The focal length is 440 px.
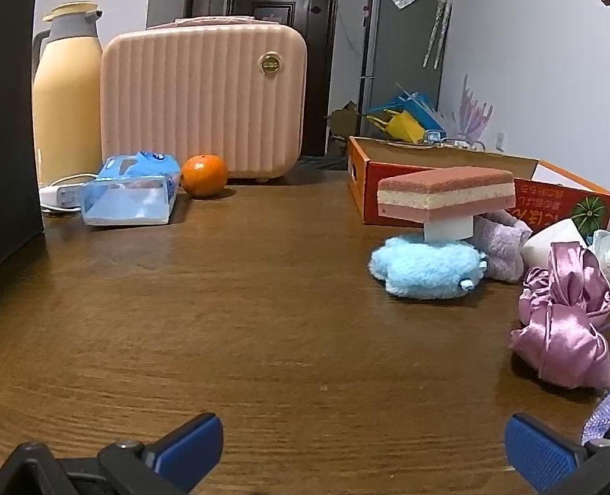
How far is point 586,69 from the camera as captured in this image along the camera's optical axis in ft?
3.997

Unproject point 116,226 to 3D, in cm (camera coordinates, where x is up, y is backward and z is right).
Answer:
(2.9, -47.6, -21.5)

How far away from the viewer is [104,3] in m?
2.386

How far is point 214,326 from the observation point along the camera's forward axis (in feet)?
0.949

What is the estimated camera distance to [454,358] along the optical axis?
0.257m

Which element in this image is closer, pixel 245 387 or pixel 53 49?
pixel 245 387

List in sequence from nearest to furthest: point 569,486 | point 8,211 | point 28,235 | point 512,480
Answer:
1. point 569,486
2. point 512,480
3. point 8,211
4. point 28,235

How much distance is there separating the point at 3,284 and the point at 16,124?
17.1 centimetres

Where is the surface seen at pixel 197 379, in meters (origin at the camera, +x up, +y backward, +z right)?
(-0.072, -0.235, -0.061)

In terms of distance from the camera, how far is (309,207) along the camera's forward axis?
548mm

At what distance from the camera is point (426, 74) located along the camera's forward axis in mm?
3025

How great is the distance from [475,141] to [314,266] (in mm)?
2228

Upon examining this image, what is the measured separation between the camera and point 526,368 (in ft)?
0.810

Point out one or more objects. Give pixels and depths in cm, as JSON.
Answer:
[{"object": "pink case", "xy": [202, 96], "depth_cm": 60.3}, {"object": "yellow flask", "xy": [66, 96], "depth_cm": 60.5}, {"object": "tissue pack", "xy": [131, 197], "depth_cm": 46.2}]

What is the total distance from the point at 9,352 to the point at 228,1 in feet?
16.657

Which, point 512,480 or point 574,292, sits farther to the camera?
point 574,292

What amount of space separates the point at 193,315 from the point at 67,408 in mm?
116

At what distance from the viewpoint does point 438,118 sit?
2498 mm
